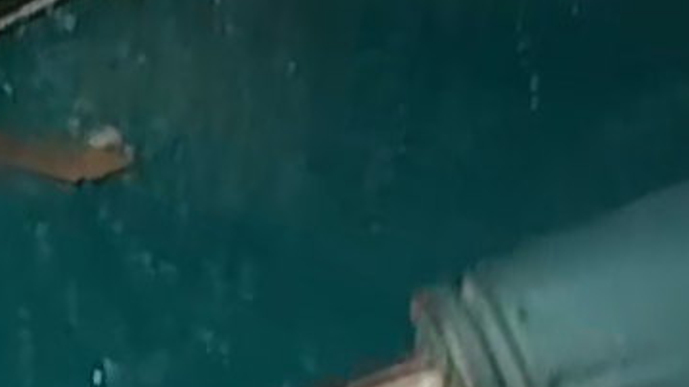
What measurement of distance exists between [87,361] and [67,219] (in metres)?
0.060

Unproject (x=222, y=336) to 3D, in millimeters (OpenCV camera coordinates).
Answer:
(-33, 39, 387)

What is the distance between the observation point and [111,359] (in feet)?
1.231

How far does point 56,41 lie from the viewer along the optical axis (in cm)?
49.8

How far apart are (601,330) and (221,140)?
0.980 feet

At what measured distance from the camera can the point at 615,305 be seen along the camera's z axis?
178 millimetres

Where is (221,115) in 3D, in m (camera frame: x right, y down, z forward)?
(-0.041, -0.026, 0.476)

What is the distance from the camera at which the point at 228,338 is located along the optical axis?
0.386 m

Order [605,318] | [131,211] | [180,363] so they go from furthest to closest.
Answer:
[131,211], [180,363], [605,318]

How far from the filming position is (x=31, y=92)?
0.472m

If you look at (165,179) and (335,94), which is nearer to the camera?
(165,179)

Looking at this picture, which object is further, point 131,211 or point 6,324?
point 131,211

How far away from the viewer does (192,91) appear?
1.590 feet

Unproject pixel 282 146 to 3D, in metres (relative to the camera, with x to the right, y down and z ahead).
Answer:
(-0.020, -0.015, 0.464)

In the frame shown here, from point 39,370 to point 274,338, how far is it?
6.4cm

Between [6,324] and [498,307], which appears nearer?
[498,307]

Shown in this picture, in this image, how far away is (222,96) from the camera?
486mm

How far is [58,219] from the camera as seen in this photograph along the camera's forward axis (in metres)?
0.419

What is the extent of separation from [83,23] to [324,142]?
0.107 metres

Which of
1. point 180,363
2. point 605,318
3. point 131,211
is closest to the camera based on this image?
point 605,318

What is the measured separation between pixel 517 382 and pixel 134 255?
0.820 feet

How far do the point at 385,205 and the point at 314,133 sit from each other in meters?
0.040

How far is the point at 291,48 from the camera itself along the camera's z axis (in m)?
0.509
